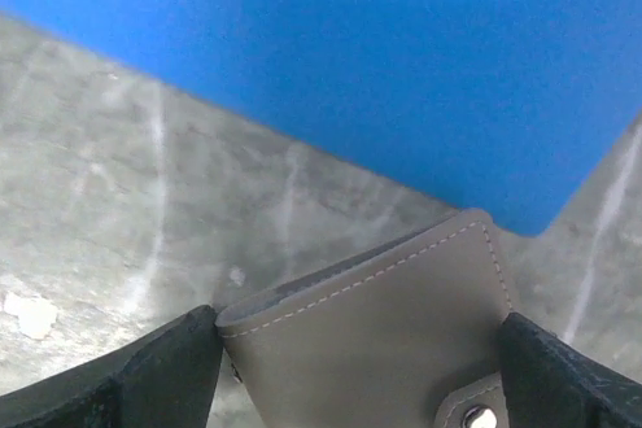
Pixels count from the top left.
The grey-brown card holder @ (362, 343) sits 1.3 centimeters from the gripper's fingertips.
